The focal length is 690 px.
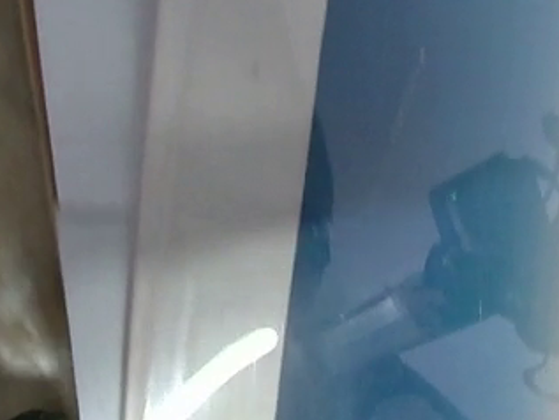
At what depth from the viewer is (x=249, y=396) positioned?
0.111 m

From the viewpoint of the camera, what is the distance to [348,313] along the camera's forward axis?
11.5 cm

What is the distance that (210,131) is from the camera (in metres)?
0.099

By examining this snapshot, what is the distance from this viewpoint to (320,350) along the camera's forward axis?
4.49 inches

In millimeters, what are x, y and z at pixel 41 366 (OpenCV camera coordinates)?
(-32, 21, 99)

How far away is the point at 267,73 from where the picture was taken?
100 millimetres

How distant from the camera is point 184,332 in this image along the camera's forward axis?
10.5cm

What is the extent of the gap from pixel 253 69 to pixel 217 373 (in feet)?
0.150

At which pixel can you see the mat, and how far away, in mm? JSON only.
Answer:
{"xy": [235, 219], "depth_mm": 103}

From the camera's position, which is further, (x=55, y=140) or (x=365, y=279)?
(x=365, y=279)

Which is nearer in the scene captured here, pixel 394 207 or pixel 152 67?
pixel 152 67

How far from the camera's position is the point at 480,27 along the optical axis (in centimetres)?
11.7

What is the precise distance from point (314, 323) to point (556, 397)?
0.242 feet

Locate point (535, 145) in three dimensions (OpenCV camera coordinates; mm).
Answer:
(50, -13, 130)

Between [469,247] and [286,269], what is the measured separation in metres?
0.039

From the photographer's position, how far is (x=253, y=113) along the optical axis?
0.330ft
